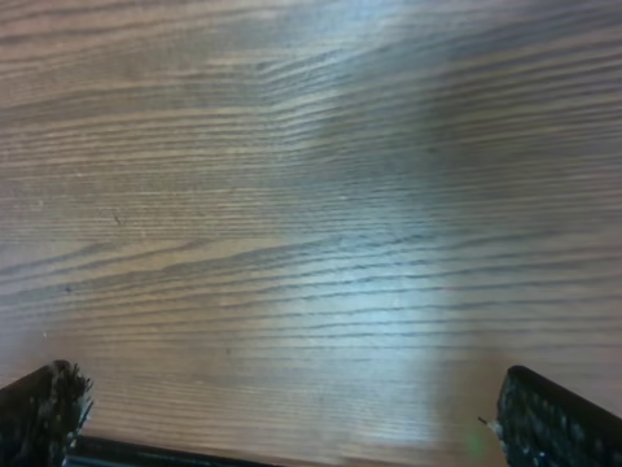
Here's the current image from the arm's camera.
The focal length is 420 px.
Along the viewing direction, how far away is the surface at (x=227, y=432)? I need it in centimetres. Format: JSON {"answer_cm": 33.0}
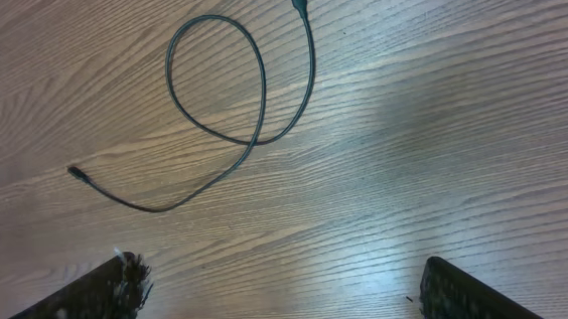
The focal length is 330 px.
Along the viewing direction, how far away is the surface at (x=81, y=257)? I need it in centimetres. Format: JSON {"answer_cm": 54.6}
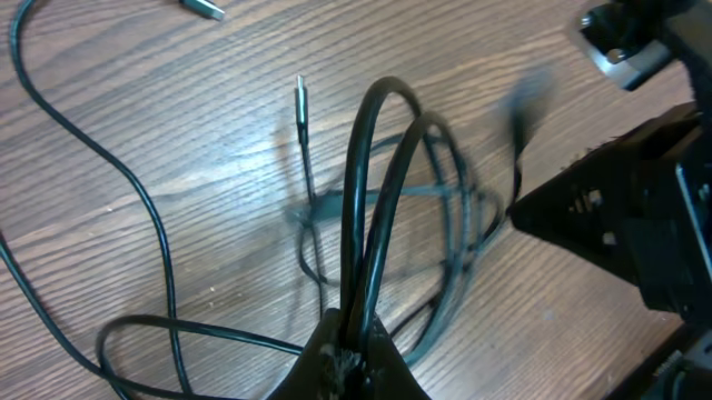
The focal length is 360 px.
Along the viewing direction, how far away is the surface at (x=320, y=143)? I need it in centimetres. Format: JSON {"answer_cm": 29.7}
